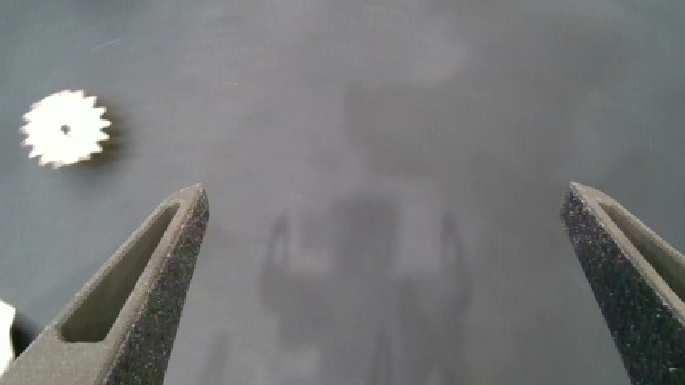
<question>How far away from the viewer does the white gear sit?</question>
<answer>27.3 centimetres</answer>
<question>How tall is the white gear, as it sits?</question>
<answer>2.3 centimetres</answer>
